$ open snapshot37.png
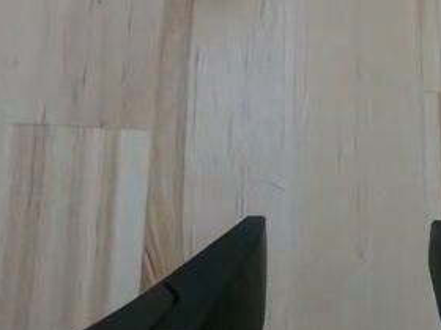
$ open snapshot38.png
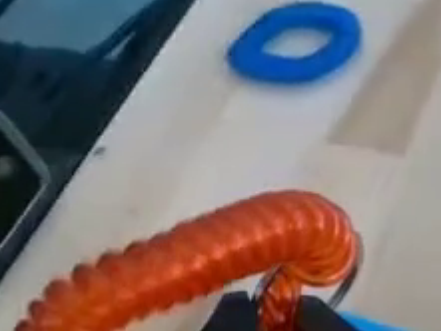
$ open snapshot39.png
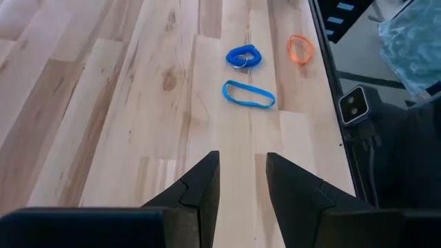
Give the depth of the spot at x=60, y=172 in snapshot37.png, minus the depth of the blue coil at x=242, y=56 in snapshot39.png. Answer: -0.189 metres.
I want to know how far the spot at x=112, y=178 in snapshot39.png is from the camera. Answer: ~0.233 metres.
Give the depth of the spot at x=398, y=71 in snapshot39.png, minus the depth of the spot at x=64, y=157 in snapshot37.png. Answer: 1.714 metres.
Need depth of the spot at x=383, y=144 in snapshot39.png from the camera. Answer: ~0.279 metres.
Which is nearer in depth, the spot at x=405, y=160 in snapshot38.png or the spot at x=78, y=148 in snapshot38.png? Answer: The spot at x=405, y=160 in snapshot38.png.
